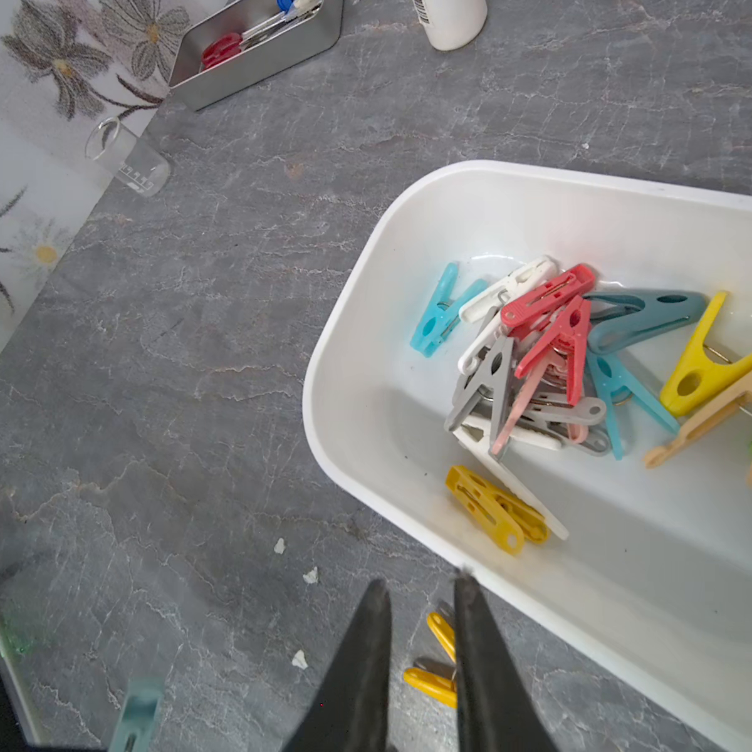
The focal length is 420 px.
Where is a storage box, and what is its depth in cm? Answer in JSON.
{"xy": [323, 390], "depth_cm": 21.4}
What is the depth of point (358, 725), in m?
0.07
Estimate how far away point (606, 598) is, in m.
0.18
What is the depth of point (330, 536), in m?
0.26
